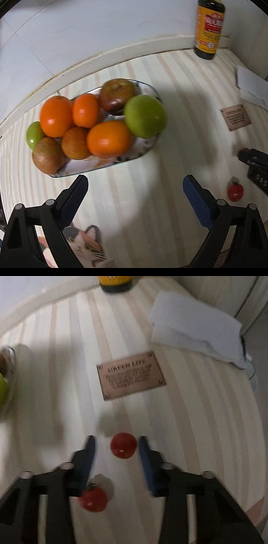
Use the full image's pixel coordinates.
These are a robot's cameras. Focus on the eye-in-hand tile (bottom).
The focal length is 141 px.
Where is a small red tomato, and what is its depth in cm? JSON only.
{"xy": [123, 445], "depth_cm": 12.7}
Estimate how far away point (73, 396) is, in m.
0.168
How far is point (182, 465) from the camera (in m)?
0.133
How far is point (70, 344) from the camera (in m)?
0.187
